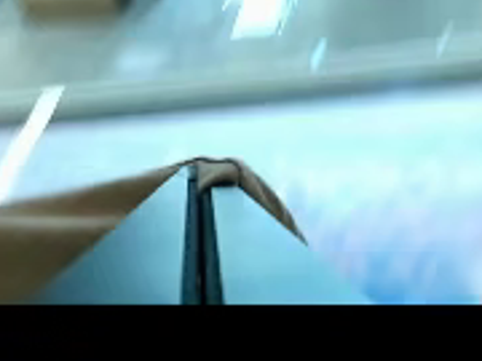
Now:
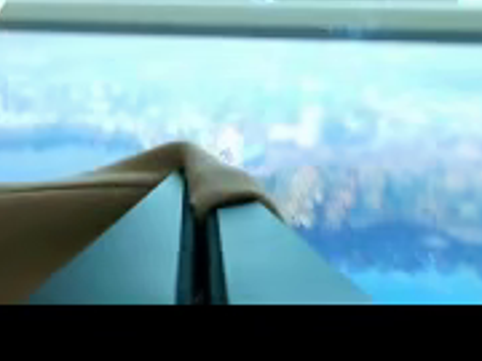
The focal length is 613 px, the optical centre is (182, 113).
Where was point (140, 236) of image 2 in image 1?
on the gripper
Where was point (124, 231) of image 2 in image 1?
on the gripper
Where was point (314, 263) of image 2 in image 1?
on the gripper
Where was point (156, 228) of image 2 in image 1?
on the gripper
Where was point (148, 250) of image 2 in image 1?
on the gripper
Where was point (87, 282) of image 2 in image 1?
on the gripper
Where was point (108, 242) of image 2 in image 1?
on the gripper
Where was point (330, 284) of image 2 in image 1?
on the gripper
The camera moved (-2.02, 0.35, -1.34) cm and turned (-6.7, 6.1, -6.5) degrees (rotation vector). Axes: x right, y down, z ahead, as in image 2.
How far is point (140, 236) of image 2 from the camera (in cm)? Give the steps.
Same point in image 1: it moves with the camera, so can't triangulate
Depth ≈ 12.0 cm
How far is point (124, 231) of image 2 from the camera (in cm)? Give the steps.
Same point in image 1: it moves with the camera, so can't triangulate
Depth ≈ 12.3 cm
